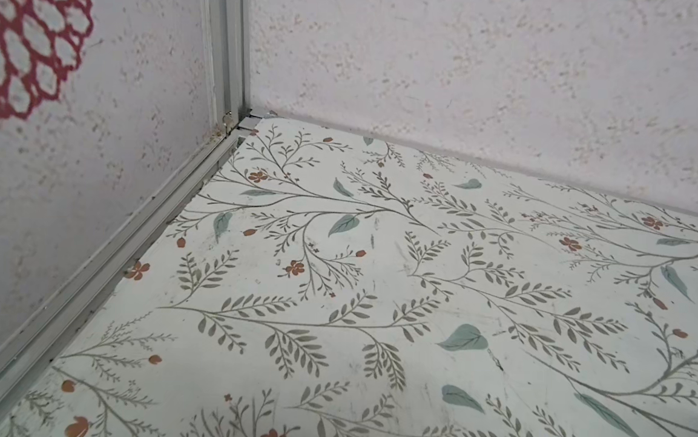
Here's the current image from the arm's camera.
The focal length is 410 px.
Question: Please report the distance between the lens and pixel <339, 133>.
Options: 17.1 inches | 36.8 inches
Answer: 17.1 inches

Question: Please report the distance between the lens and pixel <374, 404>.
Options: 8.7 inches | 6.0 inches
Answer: 8.7 inches

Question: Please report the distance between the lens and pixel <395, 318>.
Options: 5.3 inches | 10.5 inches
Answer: 10.5 inches

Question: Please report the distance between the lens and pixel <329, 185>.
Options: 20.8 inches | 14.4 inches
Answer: 14.4 inches

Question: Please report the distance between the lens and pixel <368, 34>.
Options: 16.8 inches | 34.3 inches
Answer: 16.8 inches

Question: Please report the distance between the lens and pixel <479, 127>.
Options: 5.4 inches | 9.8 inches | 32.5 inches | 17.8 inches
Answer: 17.8 inches

